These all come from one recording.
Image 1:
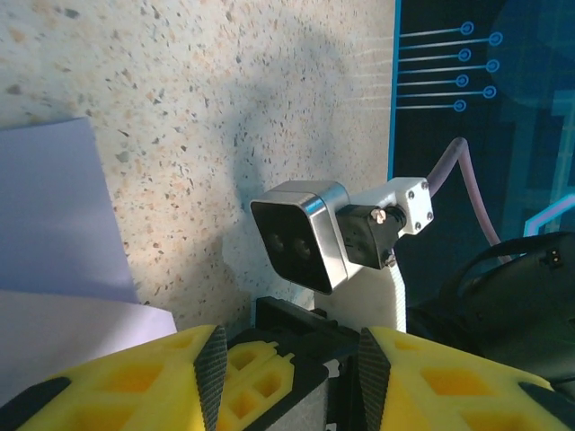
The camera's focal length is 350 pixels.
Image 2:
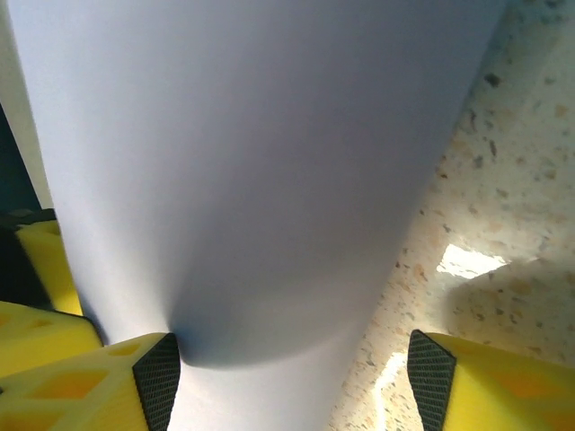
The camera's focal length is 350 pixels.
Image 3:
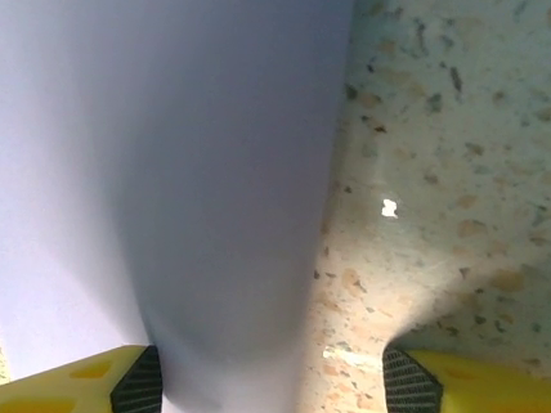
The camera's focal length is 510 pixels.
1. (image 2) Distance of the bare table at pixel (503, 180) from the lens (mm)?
74 mm
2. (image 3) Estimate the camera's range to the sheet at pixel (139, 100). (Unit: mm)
82 mm
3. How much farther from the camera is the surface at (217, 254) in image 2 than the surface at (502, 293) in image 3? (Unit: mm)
26 mm
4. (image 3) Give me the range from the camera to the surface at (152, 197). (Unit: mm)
92 mm
